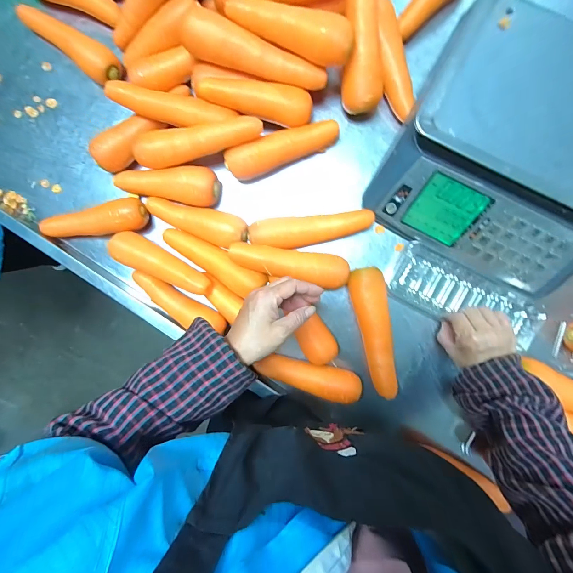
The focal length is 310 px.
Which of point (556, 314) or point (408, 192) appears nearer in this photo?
point (408, 192)

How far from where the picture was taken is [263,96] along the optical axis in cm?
45.2

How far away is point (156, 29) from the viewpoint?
0.47 metres

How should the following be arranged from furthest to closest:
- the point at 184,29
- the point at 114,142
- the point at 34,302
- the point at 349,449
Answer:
the point at 34,302 > the point at 114,142 > the point at 184,29 > the point at 349,449

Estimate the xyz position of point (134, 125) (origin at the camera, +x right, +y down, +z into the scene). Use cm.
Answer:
(-24.8, -26.3, 49.2)

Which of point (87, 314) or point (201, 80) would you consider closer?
point (201, 80)

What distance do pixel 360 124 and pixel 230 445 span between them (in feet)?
1.70

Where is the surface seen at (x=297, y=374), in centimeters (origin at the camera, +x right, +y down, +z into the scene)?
(1.7, 14.3, 50.5)

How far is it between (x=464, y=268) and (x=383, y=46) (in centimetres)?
36.2

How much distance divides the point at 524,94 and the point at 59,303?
1.93 m

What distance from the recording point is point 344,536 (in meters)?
0.18

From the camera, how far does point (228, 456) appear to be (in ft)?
0.81

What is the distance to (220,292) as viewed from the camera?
50.0cm

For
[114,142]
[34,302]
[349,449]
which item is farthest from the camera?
[34,302]

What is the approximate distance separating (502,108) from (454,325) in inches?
11.75

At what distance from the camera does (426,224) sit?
1.622 ft

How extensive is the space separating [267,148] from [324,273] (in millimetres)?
211

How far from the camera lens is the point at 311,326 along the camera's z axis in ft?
1.61

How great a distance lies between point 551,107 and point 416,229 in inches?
8.58

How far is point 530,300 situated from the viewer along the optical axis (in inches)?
20.41

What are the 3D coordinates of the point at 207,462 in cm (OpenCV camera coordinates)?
(-6.4, 14.1, 24.5)

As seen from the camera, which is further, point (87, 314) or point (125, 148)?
point (87, 314)

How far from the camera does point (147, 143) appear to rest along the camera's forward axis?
0.46 meters
